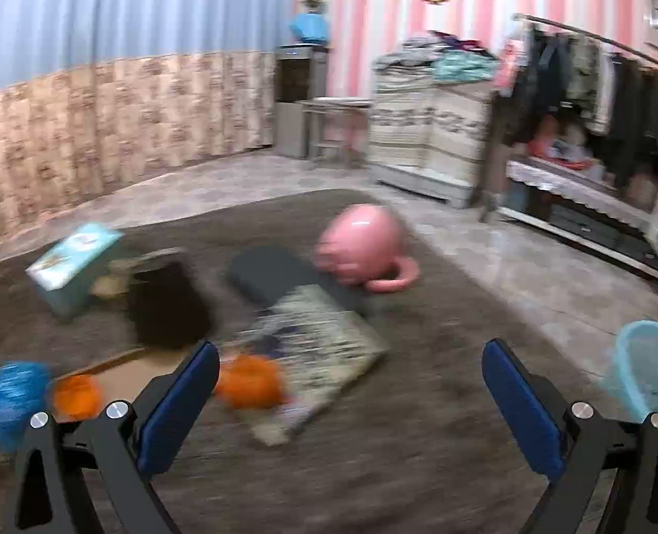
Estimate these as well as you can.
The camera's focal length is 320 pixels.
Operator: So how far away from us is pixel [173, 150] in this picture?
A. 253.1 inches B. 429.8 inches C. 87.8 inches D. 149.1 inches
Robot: C.
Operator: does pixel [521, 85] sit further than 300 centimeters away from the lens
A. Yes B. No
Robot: B.
